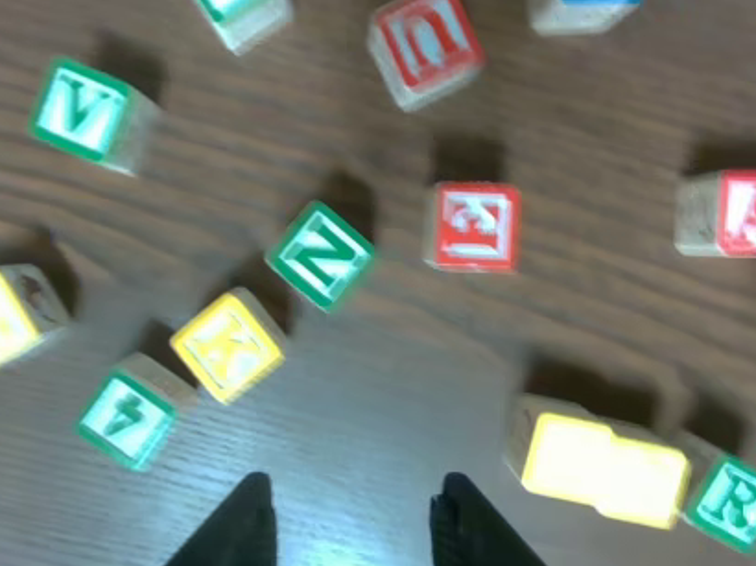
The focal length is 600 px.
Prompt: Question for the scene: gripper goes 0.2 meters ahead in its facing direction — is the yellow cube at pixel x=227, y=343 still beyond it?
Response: no

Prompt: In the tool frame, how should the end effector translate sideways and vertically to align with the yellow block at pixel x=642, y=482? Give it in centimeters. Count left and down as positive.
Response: [-11.2, 9.2]

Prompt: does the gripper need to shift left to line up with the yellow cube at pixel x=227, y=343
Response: yes

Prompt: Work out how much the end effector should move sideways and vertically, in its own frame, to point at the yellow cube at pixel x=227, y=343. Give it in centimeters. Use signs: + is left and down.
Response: [4.4, 4.1]

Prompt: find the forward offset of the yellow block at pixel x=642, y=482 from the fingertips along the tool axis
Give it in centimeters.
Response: 10.2

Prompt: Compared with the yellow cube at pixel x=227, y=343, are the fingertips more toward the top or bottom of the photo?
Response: bottom

